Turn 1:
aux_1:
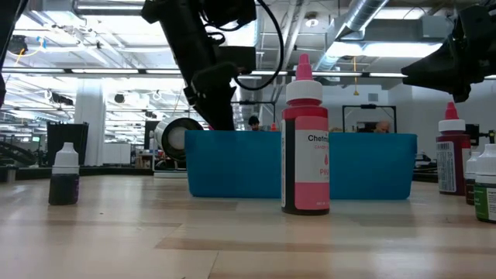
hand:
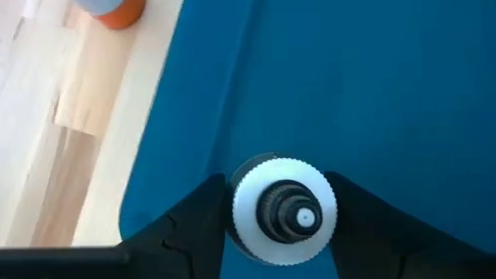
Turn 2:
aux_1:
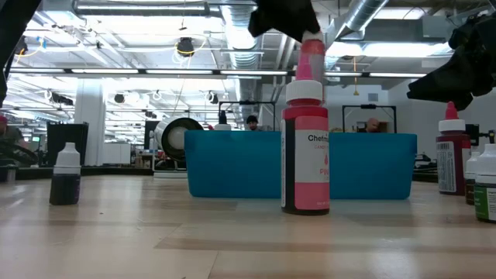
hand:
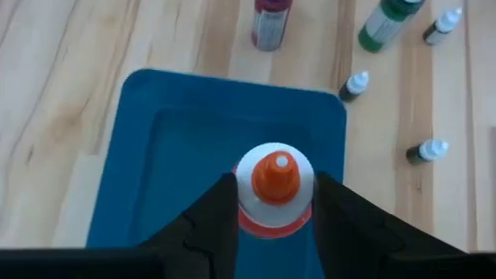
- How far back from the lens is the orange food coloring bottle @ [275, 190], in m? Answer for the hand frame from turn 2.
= 0.098
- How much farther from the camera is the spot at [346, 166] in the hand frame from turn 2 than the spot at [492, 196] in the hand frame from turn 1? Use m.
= 0.164
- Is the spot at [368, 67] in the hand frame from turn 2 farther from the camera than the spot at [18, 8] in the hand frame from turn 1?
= Yes.
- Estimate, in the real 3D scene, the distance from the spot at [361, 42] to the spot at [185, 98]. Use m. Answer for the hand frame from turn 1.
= 0.105
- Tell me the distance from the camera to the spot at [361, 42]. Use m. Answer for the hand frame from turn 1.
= 0.179
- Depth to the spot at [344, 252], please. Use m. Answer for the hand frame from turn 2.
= 0.075
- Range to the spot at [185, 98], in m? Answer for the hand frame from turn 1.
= 0.141
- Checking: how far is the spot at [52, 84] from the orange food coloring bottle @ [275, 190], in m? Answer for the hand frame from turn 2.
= 0.328
